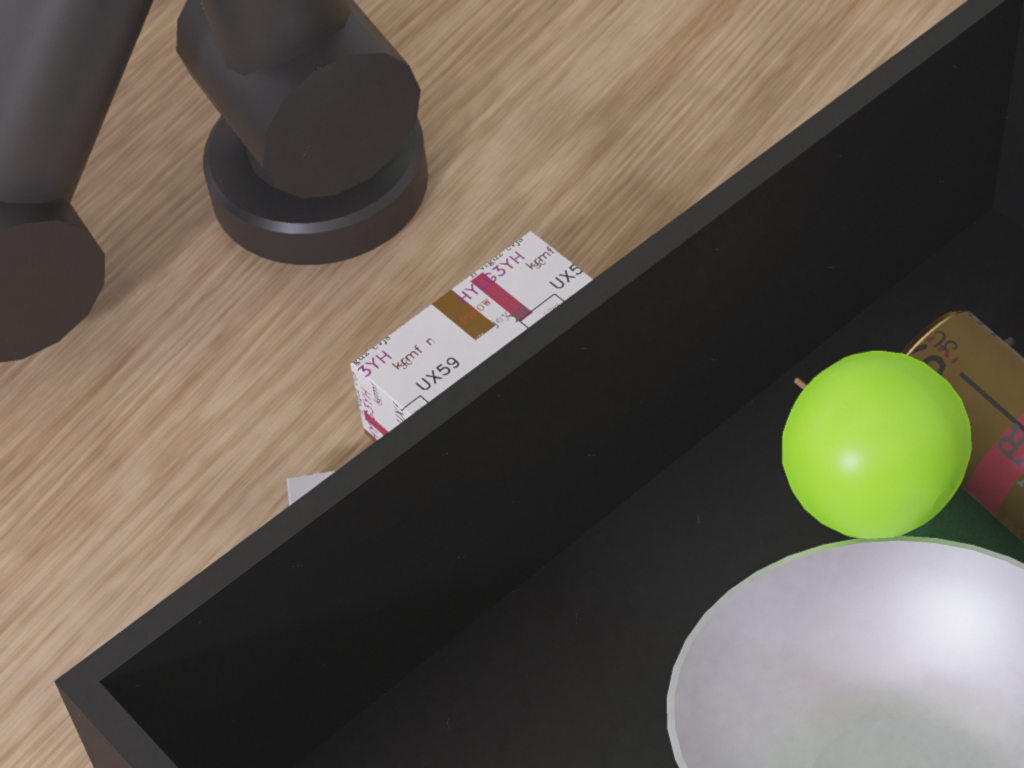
Estimate the camera's range to the spot at pixel <479, 690>.
(1) 1106 mm
(2) 1612 mm
(1) 1106 mm
Estimate the camera's range to the spot at pixel <906, 296>.
(1) 1236 mm
(2) 218 mm
(3) 694 mm
(4) 389 mm
(1) 1236 mm
Estimate the camera's range to the spot at pixel <614, 398>.
(1) 765 mm
(2) 535 mm
(3) 1094 mm
(4) 1565 mm
(3) 1094 mm
Estimate the camera's range to the spot at pixel <6, 518>.
(1) 2050 mm
(2) 6069 mm
(3) 1192 mm
(4) 3527 mm
(3) 1192 mm
Estimate the camera's range to the spot at pixel <918, 343>.
(1) 440 mm
(2) 1088 mm
(3) 692 mm
(2) 1088 mm
Estimate the camera's range to the spot at pixel <441, 377>.
(1) 1935 mm
(2) 1148 mm
(2) 1148 mm
